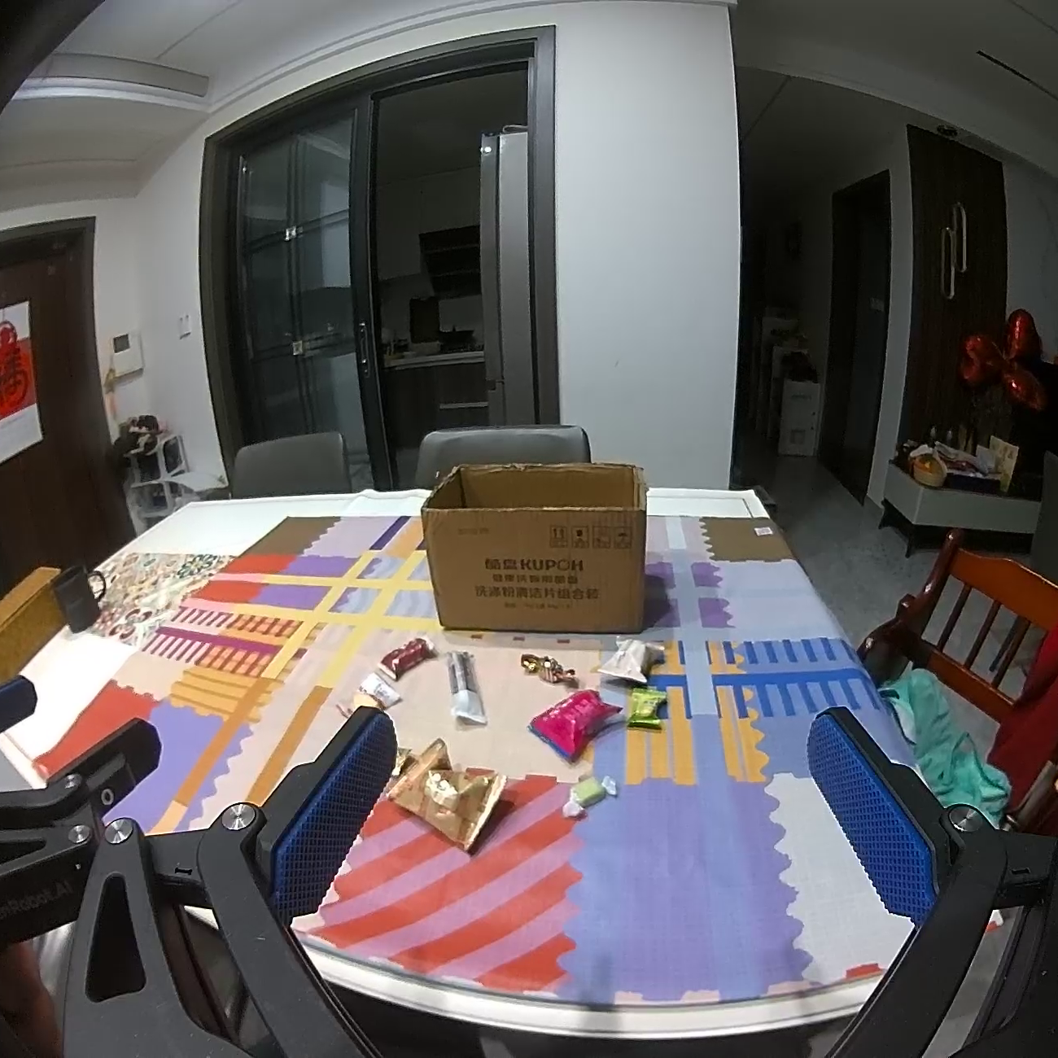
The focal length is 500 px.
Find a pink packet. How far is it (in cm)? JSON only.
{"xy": [579, 718], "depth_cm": 41.2}
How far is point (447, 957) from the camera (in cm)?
24.0
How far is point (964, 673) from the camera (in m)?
0.599
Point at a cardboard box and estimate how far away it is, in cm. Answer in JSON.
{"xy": [529, 548], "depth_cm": 50.7}
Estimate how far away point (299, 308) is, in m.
1.575
